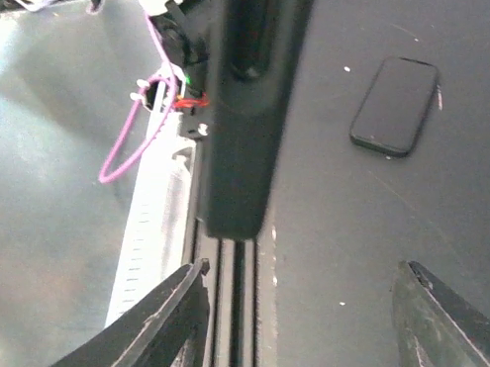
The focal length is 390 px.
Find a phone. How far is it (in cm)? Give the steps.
Pixel: (388, 120)
Edge pixels: (366, 94), (424, 116)
Span in pixels = sqrt((424 - 366)^2 + (116 - 94)^2) = 62 px
True span ≈ 7.7 cm
Distance from the camera = focal length * true span / span in pixels = 390 * 7.7 / 62 = 48.4 cm
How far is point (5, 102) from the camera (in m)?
0.616
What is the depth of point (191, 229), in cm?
43.4
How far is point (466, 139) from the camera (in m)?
0.451
